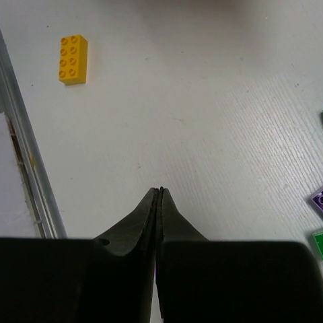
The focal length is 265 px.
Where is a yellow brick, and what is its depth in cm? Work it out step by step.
Location: (73, 59)
Edges: (72, 85), (74, 35)
Size in pixels = √((74 - 72)² + (85 - 35)²) = 50 px
Real size ≈ 6.8 cm
Depth = focal length · real size / size in pixels = 265 · 6.8 / 50 = 36.0 cm
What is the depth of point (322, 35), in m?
0.288
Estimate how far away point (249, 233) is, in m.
0.289
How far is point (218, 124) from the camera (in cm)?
31.2
